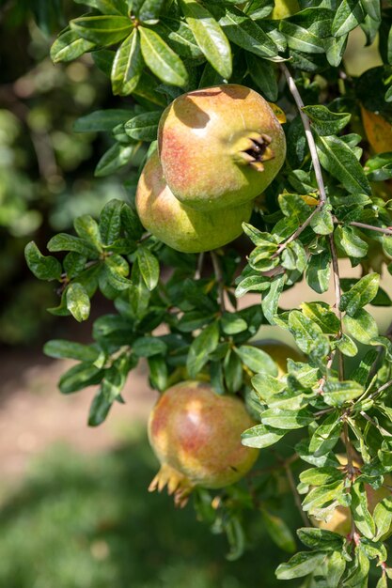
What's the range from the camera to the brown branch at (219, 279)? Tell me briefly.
89.4 cm from the camera.
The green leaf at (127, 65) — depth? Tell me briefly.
It's 66.6 cm away.
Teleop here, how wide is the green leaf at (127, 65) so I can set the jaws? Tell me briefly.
That'd be about 1.8 cm.
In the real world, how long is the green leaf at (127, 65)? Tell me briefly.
About 4.1 cm, I think.
